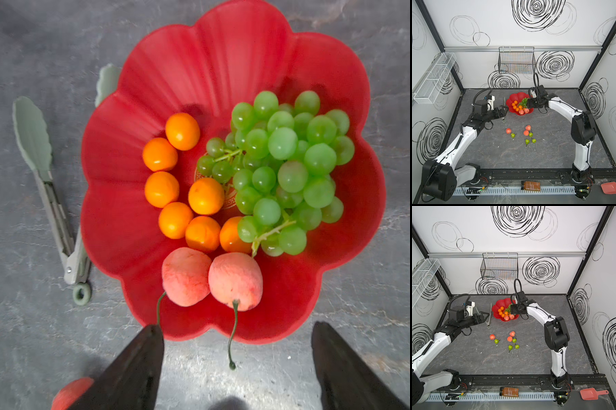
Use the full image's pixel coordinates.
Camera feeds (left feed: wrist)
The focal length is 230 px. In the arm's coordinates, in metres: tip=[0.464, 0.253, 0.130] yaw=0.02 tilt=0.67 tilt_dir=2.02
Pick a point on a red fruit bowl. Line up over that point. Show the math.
Red fruit bowl: pixel (227, 64)
Spot straight below the gripper: (269, 289)
Error right in the image ~ -0.034 m
Error up in the image ~ 0.184 m
Image right, in the arm's axes = (cos(yaw), sin(yaw)) = (cos(0.02), sin(0.02)) = (1.000, 0.020)
Image up, in the arm's axes = (-sin(yaw), cos(yaw)) = (-0.020, 1.000)
Move = error right * image right + error up * image up = -0.034 * (1.000, 0.020) + 0.184 * (-0.020, 1.000) = (-0.038, 0.183) m
Goal = tip + move = (0.464, 0.253) + (-0.038, 0.183) = (0.426, 0.436) m
Distance to move = sqrt((-0.038)**2 + 0.183**2) = 0.187 m
Lined up before moving (within 0.02 m)? 0.187 >= 0.02, so no
